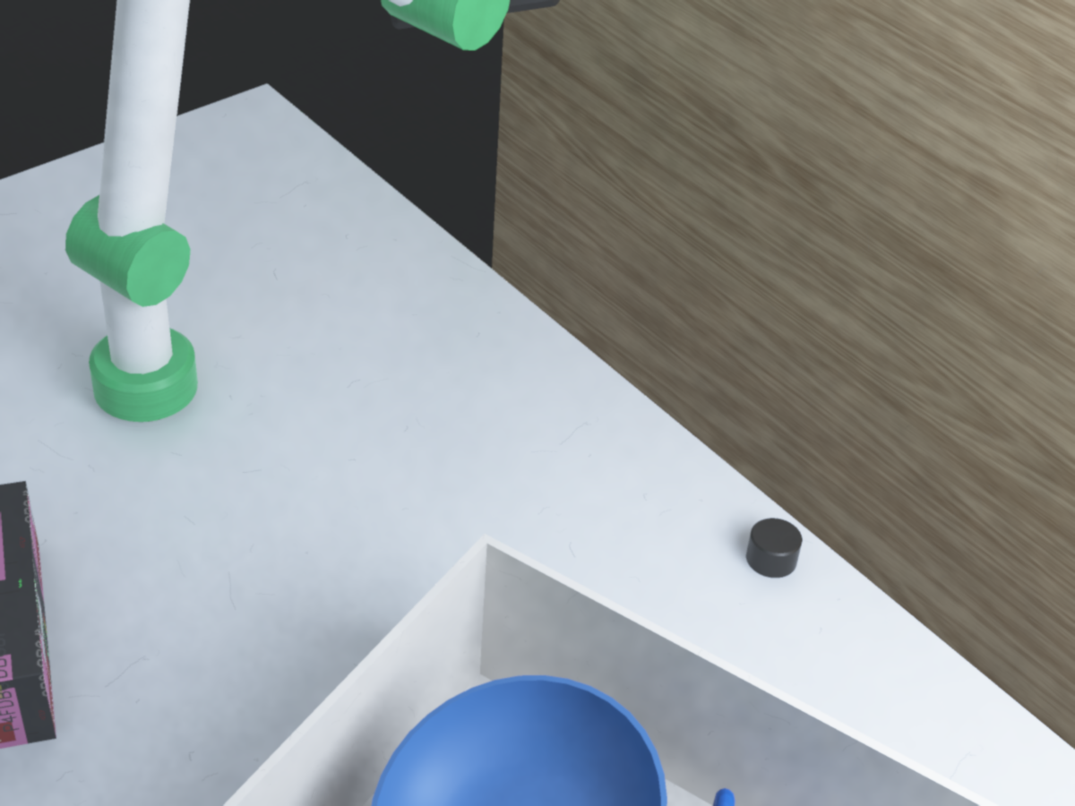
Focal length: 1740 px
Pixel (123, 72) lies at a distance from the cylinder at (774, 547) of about 504 mm.
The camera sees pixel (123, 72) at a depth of 1062 mm.
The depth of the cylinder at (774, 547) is 1119 mm.
